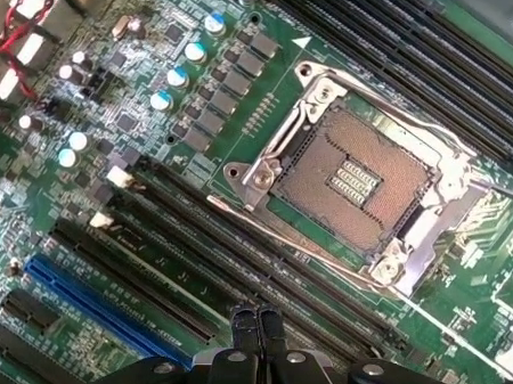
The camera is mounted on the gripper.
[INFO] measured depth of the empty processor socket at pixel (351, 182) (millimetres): 205
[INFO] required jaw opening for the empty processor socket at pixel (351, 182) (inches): 2.3
